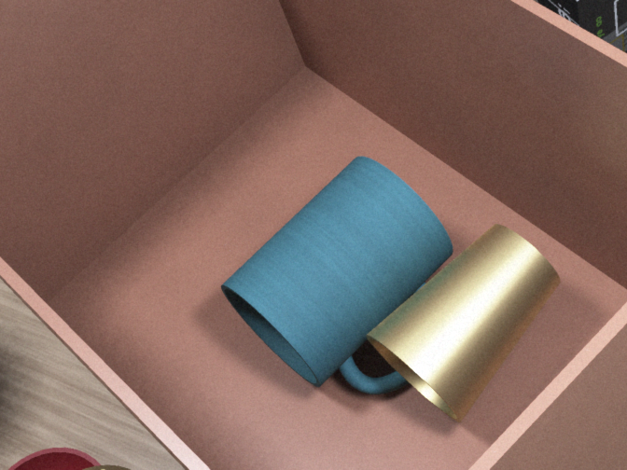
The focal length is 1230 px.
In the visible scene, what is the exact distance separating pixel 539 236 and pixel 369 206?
124 millimetres

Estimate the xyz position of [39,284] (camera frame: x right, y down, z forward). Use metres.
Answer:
(-0.179, 0.033, 0.804)

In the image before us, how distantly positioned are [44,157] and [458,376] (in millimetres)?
285

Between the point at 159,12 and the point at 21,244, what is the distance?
0.169 metres

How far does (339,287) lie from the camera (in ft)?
2.229

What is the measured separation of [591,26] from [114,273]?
355 mm

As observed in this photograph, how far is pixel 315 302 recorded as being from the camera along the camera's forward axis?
26.61 inches

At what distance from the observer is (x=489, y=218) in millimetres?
767

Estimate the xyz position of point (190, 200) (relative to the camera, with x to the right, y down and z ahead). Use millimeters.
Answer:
(-83, -23, 833)

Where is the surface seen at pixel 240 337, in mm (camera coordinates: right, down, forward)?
(-46, 64, 768)

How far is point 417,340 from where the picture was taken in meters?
0.653

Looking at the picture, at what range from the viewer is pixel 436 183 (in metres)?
0.791

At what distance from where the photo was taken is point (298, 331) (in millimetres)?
673

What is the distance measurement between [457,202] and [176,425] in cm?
22.4

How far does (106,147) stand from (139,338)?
12.3cm

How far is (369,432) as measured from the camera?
2.341 feet

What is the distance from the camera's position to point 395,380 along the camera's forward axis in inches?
28.11

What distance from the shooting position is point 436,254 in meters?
0.706
